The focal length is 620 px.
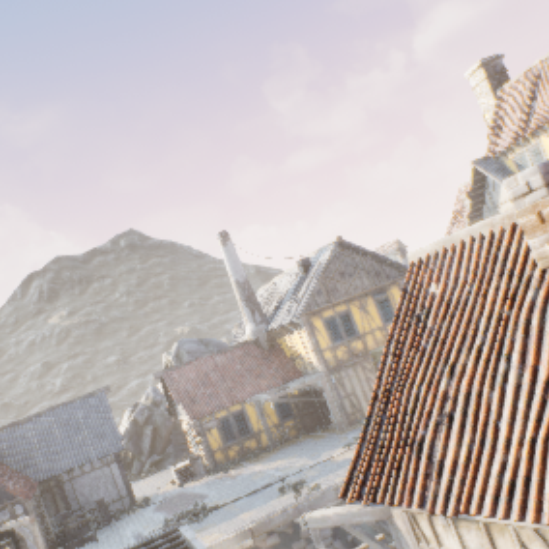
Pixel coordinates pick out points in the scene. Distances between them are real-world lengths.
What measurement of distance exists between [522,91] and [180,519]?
24.8m

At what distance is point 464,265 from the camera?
376 inches

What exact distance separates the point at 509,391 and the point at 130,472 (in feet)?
116

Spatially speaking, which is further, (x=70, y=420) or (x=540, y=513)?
(x=70, y=420)

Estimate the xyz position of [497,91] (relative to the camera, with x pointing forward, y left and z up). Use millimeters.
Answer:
(33744, -10839, 8928)

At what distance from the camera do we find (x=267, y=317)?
36.1 m

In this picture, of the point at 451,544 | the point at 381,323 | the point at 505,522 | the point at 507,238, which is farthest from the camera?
the point at 381,323

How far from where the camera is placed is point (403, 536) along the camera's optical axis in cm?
832

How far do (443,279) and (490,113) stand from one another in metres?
27.1

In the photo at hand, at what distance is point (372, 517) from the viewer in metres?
8.52

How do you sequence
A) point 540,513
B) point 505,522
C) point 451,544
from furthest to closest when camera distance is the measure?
point 451,544 → point 505,522 → point 540,513

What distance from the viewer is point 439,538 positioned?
7744 millimetres

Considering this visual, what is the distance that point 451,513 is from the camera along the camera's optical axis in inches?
284

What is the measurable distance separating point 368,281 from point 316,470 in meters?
11.3

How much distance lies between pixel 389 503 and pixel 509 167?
87.2 ft

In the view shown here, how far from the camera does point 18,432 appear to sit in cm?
2908

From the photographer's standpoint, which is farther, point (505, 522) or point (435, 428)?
point (435, 428)

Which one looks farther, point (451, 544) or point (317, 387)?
point (317, 387)

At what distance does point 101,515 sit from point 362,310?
1640 cm

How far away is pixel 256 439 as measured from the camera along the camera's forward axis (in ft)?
105

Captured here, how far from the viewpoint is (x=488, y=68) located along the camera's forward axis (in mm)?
33926

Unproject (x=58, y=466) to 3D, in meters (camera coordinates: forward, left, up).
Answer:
(27.72, 10.36, -9.25)

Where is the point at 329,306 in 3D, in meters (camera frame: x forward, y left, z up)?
(31.57, -2.52, -1.77)
